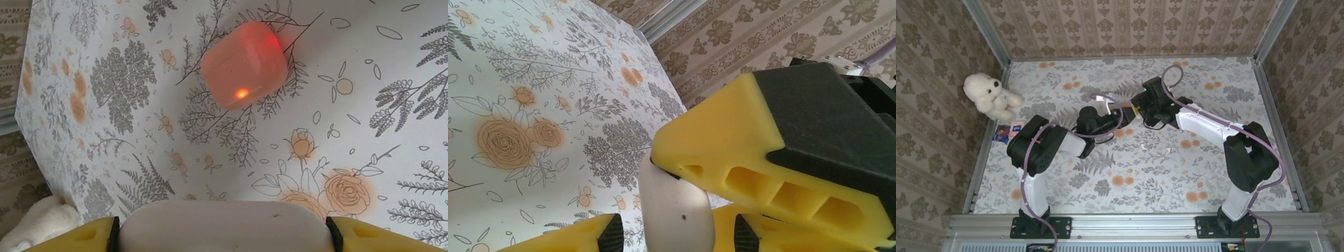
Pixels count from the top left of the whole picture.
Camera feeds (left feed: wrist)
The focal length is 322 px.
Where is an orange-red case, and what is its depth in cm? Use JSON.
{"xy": [243, 65], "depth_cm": 19.0}
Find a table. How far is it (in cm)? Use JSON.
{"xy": [415, 122], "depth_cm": 15.6}
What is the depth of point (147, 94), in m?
0.303
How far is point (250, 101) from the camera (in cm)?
20.3
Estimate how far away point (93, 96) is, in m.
0.378
